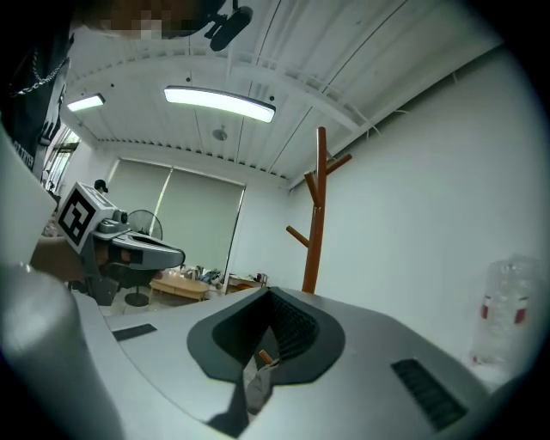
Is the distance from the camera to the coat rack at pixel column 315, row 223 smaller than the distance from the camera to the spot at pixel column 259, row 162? yes
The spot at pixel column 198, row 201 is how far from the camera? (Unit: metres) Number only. 2.48
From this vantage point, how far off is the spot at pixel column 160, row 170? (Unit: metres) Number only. 2.25
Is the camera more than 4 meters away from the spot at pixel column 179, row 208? no
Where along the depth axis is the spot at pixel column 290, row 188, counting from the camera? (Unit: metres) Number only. 2.91
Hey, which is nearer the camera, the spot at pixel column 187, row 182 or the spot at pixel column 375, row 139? spot at pixel column 375, row 139
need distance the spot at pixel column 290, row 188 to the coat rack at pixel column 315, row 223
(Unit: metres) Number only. 2.71
